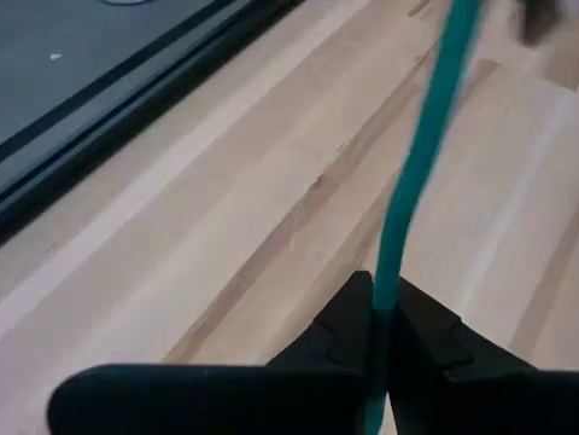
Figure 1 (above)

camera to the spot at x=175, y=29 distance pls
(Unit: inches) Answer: about 67 inches
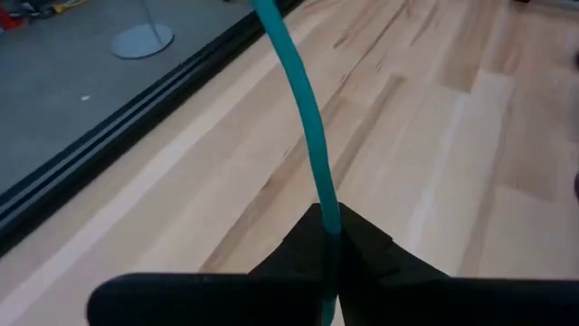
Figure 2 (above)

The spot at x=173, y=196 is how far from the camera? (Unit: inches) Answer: about 10 inches
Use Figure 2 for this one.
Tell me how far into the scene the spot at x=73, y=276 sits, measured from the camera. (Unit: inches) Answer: about 9 inches
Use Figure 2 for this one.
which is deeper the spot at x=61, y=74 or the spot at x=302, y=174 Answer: the spot at x=61, y=74
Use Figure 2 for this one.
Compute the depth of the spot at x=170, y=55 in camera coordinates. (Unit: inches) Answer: about 72 inches
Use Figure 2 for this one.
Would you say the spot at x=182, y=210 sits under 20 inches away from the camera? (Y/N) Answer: Y
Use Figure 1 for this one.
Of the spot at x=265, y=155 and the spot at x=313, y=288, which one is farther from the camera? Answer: the spot at x=265, y=155
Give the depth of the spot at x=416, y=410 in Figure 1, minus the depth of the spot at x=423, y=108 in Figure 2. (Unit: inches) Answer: -10 inches
